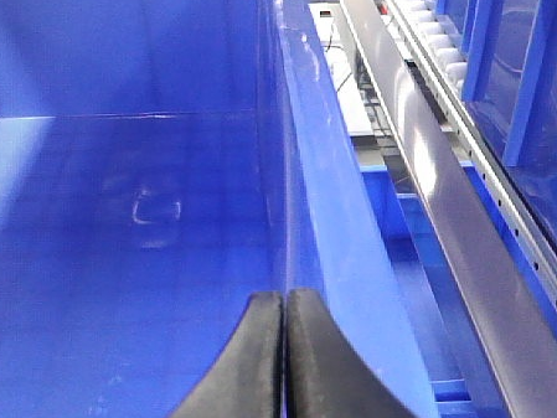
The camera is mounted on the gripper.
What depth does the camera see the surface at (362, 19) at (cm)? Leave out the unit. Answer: 68.7
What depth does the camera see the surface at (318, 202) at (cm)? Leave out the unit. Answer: 17.5
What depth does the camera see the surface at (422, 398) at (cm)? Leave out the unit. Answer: 12.2
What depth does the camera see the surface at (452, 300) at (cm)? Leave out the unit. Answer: 35.8
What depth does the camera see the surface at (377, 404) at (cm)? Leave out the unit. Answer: 7.8
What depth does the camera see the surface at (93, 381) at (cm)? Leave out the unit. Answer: 32.3
